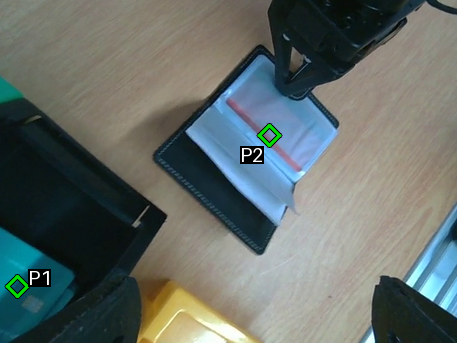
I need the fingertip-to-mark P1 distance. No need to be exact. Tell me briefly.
8 inches, roughly.
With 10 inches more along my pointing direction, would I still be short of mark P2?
no
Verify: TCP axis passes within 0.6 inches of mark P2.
no
